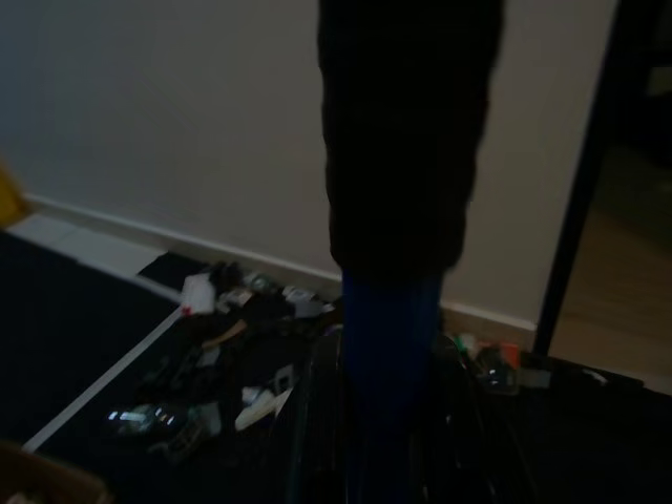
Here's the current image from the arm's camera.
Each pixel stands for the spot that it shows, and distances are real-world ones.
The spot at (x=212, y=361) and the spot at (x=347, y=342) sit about 109.3 cm from each other.
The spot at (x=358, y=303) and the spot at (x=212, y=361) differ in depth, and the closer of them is the spot at (x=358, y=303).
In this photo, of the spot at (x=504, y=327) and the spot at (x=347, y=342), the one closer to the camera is the spot at (x=347, y=342).
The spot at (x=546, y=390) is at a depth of 91.0 cm.
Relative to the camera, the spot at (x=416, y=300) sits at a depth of 6.7 cm.
